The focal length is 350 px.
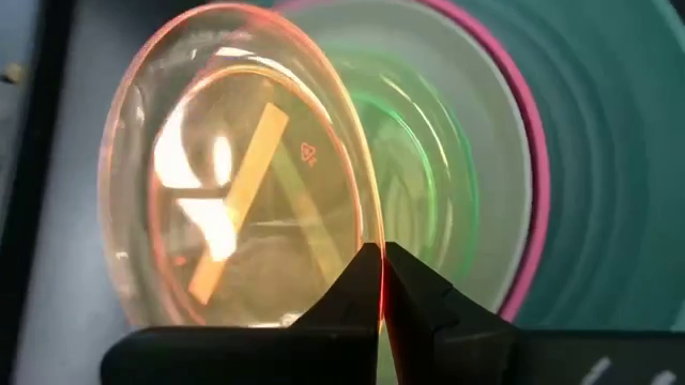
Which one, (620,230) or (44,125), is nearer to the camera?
(620,230)

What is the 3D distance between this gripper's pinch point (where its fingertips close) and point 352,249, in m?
0.027

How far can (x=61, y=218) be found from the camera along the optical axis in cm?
30.8

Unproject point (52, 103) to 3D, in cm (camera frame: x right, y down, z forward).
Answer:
(-29.4, -9.4, 34.4)

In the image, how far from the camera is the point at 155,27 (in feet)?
0.975

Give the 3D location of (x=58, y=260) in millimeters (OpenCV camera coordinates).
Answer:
(-250, 56, 298)

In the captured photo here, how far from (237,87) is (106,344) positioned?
9.08 inches

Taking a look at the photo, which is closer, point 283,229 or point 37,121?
point 283,229

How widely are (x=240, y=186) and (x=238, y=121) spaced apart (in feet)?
0.093

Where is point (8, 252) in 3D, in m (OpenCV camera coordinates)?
(-0.304, 0.051, 0.309)

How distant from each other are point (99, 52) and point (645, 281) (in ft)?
1.436

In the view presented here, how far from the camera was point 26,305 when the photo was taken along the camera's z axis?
0.303 m

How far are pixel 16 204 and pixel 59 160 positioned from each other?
2.17 inches

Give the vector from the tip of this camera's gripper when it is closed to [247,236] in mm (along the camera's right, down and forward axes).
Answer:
(-52, -2, 38)

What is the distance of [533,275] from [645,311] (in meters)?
0.039

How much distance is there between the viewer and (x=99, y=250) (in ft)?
0.913

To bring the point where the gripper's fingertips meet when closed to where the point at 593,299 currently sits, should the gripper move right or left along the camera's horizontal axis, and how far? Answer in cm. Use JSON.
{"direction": "right", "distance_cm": 9.1}

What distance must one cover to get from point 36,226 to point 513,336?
1.365 feet

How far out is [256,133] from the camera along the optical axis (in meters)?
0.148

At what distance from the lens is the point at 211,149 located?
0.153m

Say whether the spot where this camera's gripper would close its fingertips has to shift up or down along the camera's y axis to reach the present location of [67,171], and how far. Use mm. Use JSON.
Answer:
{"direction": "up", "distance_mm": 42}

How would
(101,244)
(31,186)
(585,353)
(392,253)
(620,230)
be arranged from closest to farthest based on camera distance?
(585,353) < (392,253) < (620,230) < (101,244) < (31,186)

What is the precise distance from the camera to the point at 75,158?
12.40 inches

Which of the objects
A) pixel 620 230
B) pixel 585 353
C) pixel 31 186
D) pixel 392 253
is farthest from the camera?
pixel 31 186

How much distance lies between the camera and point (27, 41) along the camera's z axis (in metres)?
0.350

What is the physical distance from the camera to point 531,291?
0.149 metres
